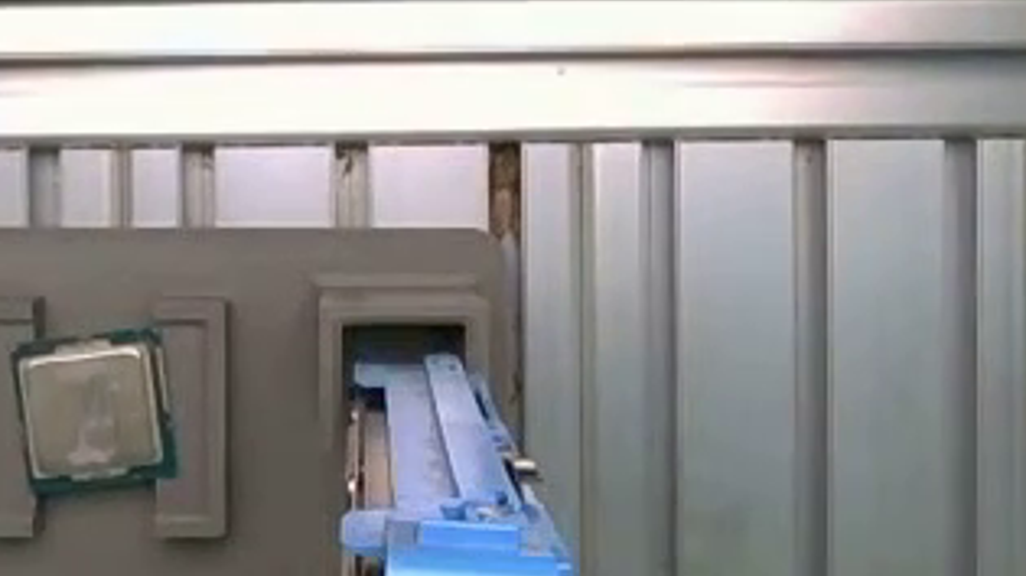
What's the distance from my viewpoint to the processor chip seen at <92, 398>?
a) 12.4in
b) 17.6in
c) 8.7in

a)

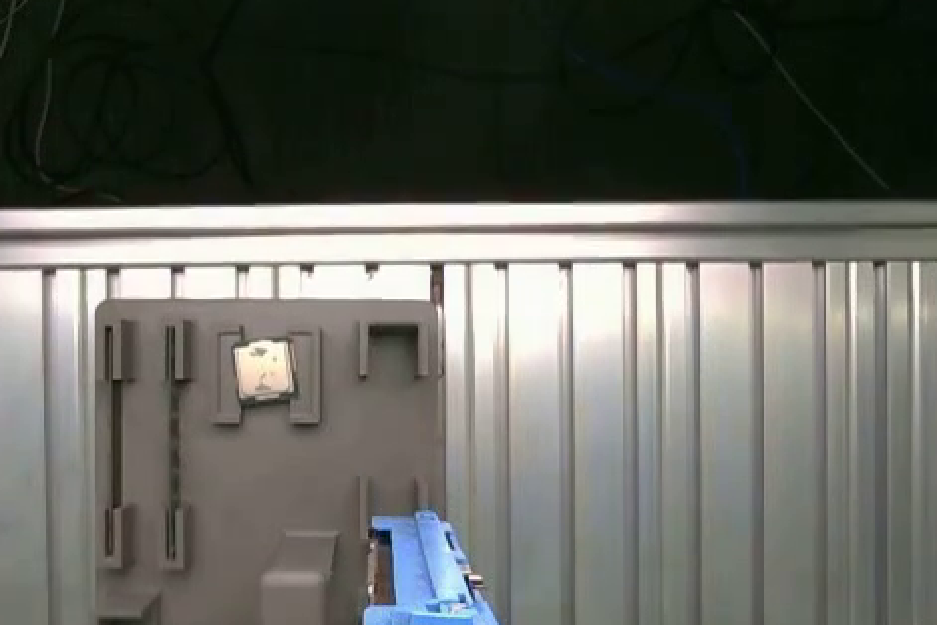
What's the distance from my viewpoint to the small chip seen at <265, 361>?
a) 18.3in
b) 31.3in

a)

